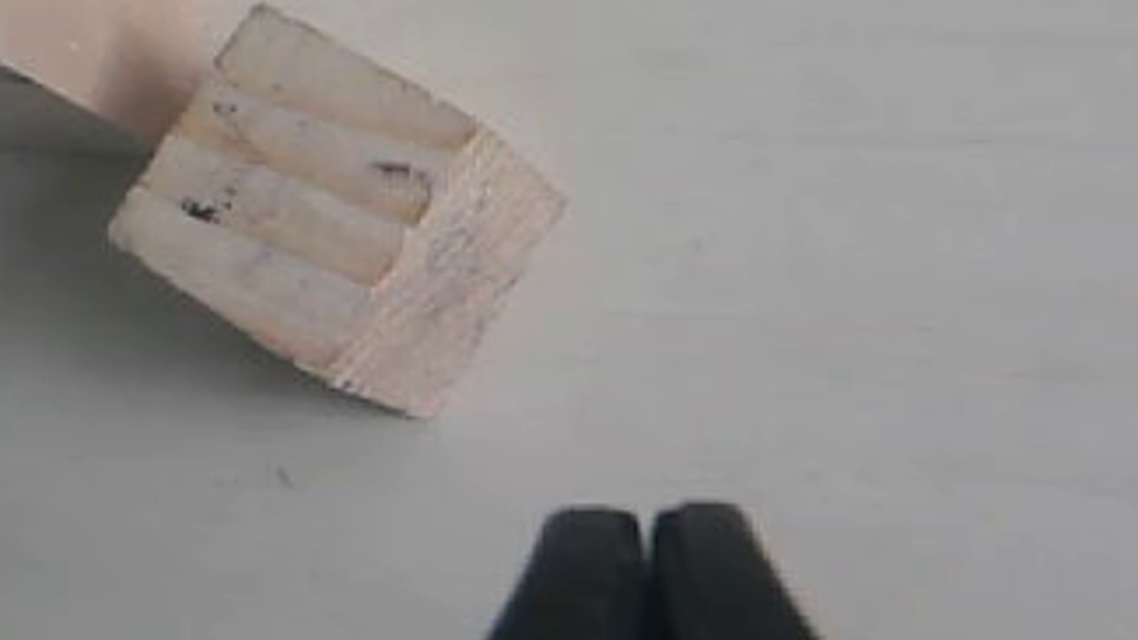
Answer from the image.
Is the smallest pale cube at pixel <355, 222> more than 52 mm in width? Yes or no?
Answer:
yes
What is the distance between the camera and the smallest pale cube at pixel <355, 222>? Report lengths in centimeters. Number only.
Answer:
28.3
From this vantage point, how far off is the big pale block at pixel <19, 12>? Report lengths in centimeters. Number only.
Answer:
30.2
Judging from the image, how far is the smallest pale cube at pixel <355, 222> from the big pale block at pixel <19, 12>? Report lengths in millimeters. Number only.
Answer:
74
